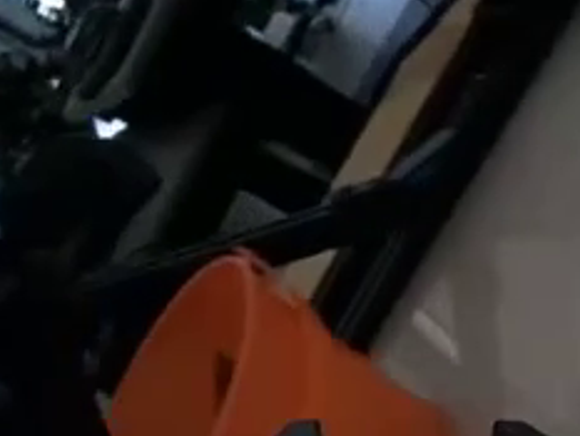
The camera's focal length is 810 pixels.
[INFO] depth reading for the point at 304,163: 792 millimetres
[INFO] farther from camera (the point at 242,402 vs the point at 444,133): The point at 444,133
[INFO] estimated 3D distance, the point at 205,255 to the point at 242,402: 162 millimetres
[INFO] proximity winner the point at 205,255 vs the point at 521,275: The point at 521,275
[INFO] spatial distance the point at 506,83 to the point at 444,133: 42 millimetres
